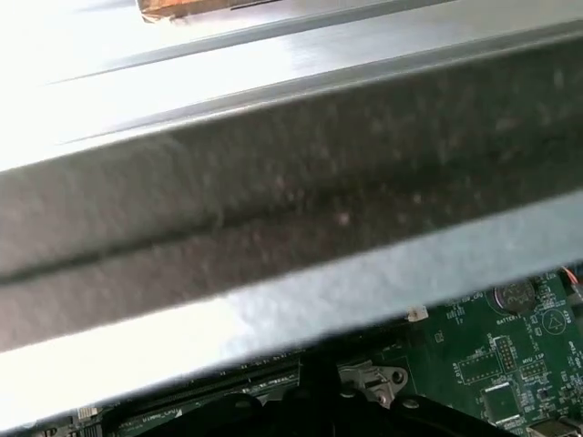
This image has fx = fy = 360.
| range delta the point at (230, 100) minus the point at (503, 309) (centimeters) | 3.8 |
| farther-by the point at (509, 296) vs the point at (554, 167) (centimeters) | 14.4 |
| depth of the point at (547, 359) (centimeters) | 17.6 |
| range to the point at (410, 238) (centimeters) | 2.8 |
| the point at (154, 101) depth (centimeters) | 21.0 |
